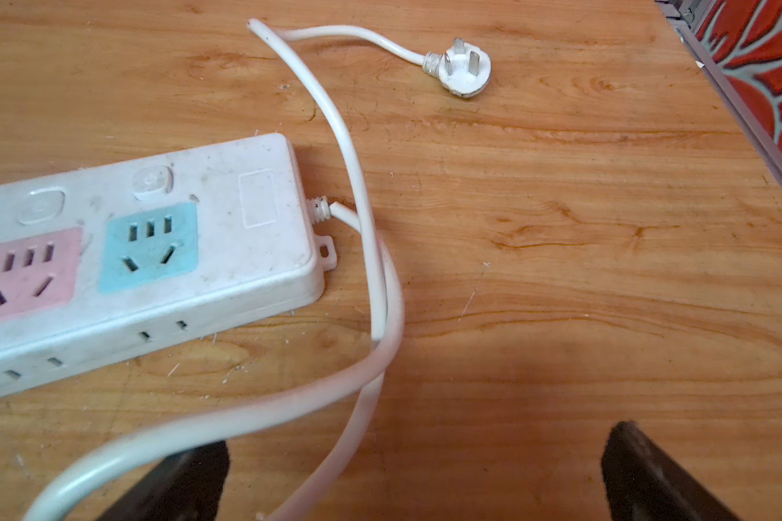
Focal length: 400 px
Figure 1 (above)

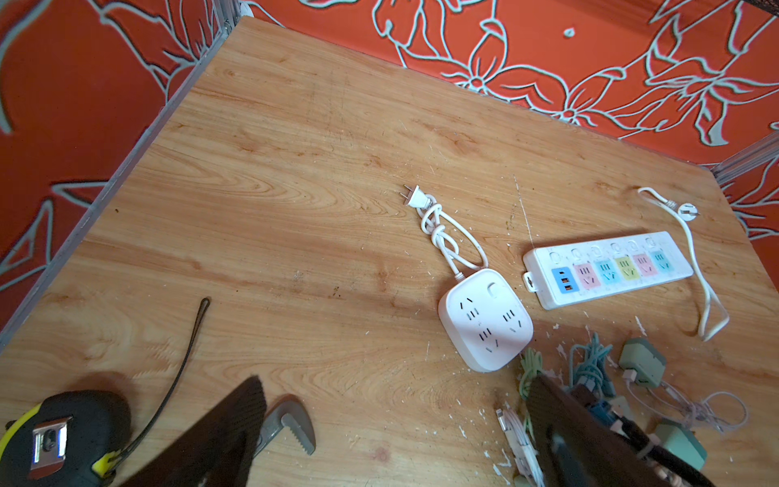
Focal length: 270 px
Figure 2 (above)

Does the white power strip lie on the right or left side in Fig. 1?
left
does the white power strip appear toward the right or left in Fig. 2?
right
